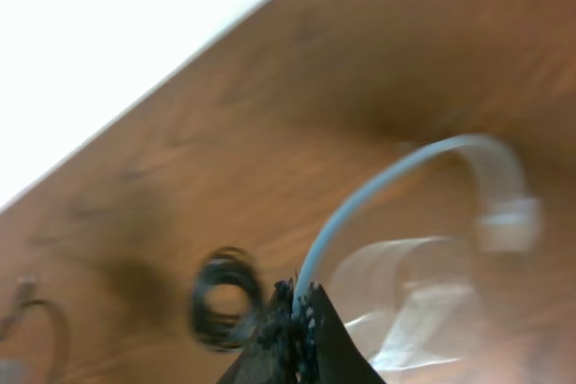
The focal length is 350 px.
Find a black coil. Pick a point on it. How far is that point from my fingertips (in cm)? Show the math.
Where the fingertips would meet: at (290, 317), depth ≈ 9.5 cm
Black coil: at (222, 330), depth ≈ 41.8 cm
Ahead = object depth - fingertip depth = 41.8 - 9.5 = 32.3 cm
Right of the fingertips ≈ -8.3 cm
Down from the fingertips ≈ 13.5 cm
Total distance = √(ahead² + right² + down²) = √(32.3² + (-8.3)² + 13.5²) = 36.0 cm
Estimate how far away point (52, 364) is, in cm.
49.1
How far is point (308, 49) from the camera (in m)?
0.468
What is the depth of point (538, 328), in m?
0.317
